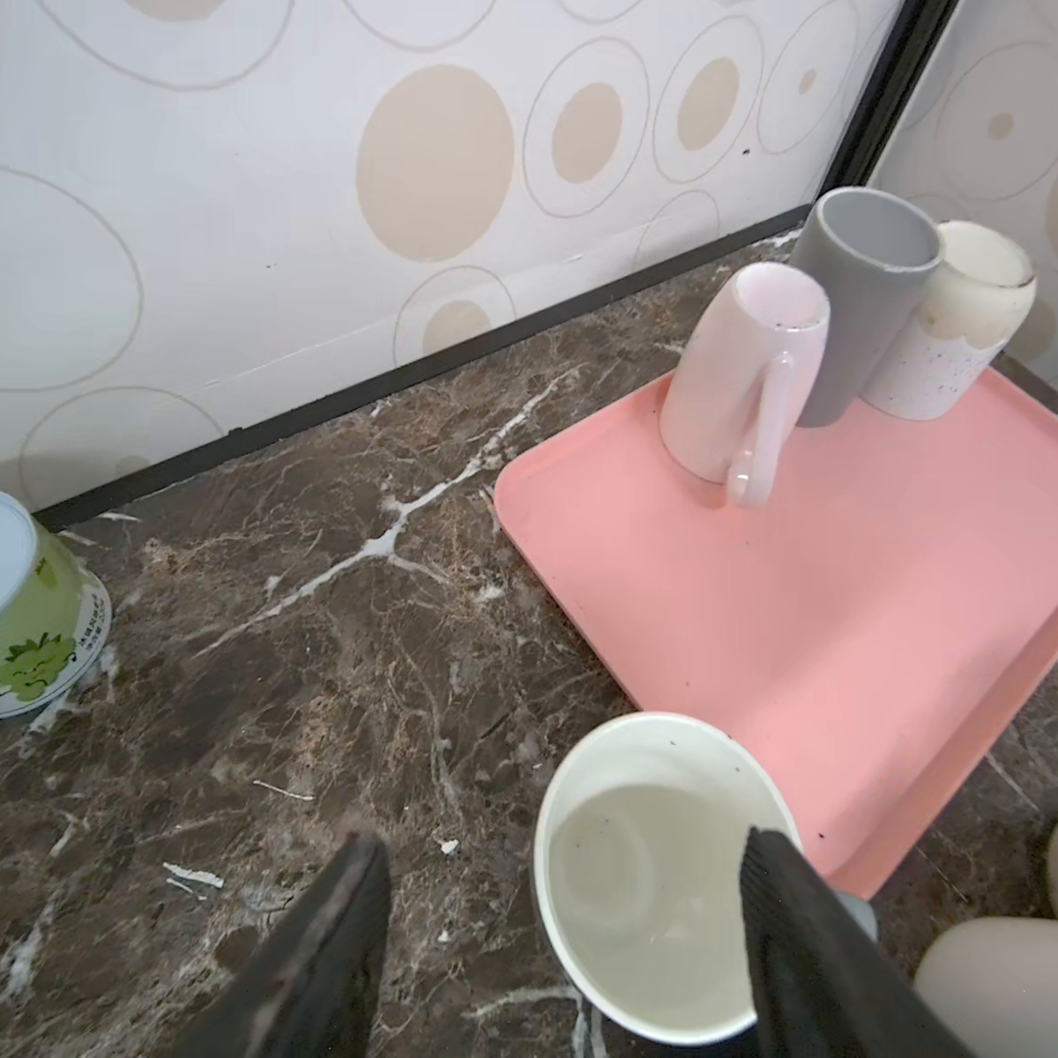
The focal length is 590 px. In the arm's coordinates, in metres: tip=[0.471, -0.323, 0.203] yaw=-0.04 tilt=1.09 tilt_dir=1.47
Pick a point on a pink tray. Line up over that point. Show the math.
Pink tray: at (871, 595)
Where the gripper would land: (517, 938)
Gap right in the picture ≈ 0.201 m
Gap up in the picture ≈ 0.154 m
Picture right, in the arm's axes = (cos(yaw), sin(yaw)) = (cos(-0.04), sin(-0.04)) = (0.999, -0.040)
Picture up, in the arm's axes = (-sin(yaw), cos(yaw)) = (0.040, 0.999)
Move = gap right × picture right + gap up × picture up = 0.201 × (0.999, -0.040) + 0.154 × (0.040, 0.999) = (0.207, 0.146) m
Goal = tip + move = (0.471, -0.323) + (0.207, 0.146) = (0.678, -0.177) m
Length of the move = √(0.207² + 0.146²) = 0.253 m
Lined up already (within 0.02 m)? 0.253 ≥ 0.02, so no
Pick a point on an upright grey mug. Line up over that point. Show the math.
Upright grey mug: at (861, 315)
Where the gripper would land: (517, 938)
Gap right in the picture ≈ 0.185 m
Gap up in the picture ≈ 0.275 m
Picture right, in the arm's axes = (cos(yaw), sin(yaw)) = (cos(-0.04), sin(-0.04)) = (0.999, -0.040)
Picture up, in the arm's axes = (-sin(yaw), cos(yaw)) = (0.040, 0.999)
Move = gap right × picture right + gap up × picture up = 0.185 × (0.999, -0.040) + 0.275 × (0.040, 0.999) = (0.196, 0.267) m
Goal = tip + move = (0.471, -0.323) + (0.196, 0.267) = (0.667, -0.056) m
Length of the move = √(0.196² + 0.267²) = 0.331 m
Lined up already (within 0.02 m)? 0.331 ≥ 0.02, so no
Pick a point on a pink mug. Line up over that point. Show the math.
Pink mug: at (739, 375)
Where the gripper would land: (517, 938)
Gap right in the picture ≈ 0.107 m
Gap up in the picture ≈ 0.229 m
Picture right, in the arm's axes = (cos(yaw), sin(yaw)) = (cos(-0.04), sin(-0.04)) = (0.999, -0.040)
Picture up, in the arm's axes = (-sin(yaw), cos(yaw)) = (0.040, 0.999)
Move = gap right × picture right + gap up × picture up = 0.107 × (0.999, -0.040) + 0.229 × (0.040, 0.999) = (0.116, 0.224) m
Goal = tip + move = (0.471, -0.323) + (0.116, 0.224) = (0.587, -0.099) m
Length of the move = √(0.116² + 0.224²) = 0.252 m
Lined up already (within 0.02 m)? 0.252 ≥ 0.02, so no
